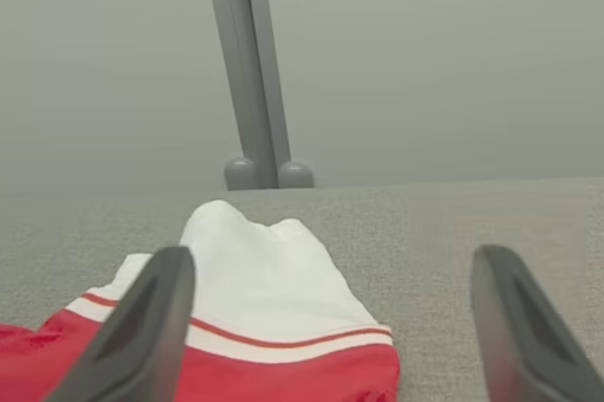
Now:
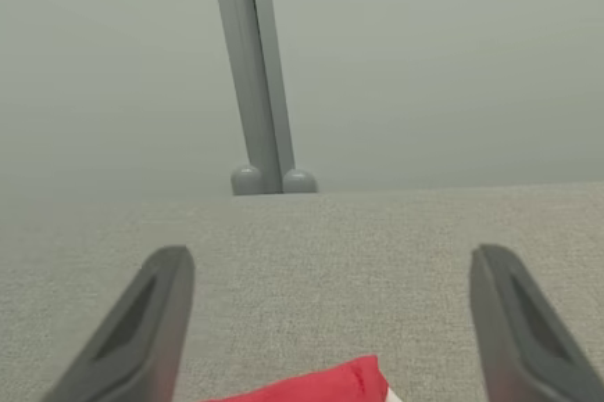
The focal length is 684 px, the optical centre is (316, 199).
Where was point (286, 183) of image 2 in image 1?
[282, 177]
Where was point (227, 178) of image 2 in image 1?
[219, 171]
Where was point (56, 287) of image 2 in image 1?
[28, 292]
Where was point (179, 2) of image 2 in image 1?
out of view
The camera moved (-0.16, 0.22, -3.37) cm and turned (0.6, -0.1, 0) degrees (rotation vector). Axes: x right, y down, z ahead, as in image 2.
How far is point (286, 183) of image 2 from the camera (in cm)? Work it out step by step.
Match in image 1: (282, 177)
Lens distortion: small
With the camera's turn undone = (282, 177) rotated by (-0.6, 0.1, 0) degrees = (283, 184)
Shift in x = 283 - 286 = -3 px, too small to triangulate
Depth by eye ≈ 82.2 cm
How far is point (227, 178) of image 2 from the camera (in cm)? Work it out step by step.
Match in image 1: (219, 171)
Lens distortion: small
With the camera's turn undone = (219, 171) rotated by (-0.6, 0.1, 0) degrees = (220, 178)
Shift in x = 220 - 227 = -7 px, too small to triangulate
Depth by eye ≈ 85.2 cm
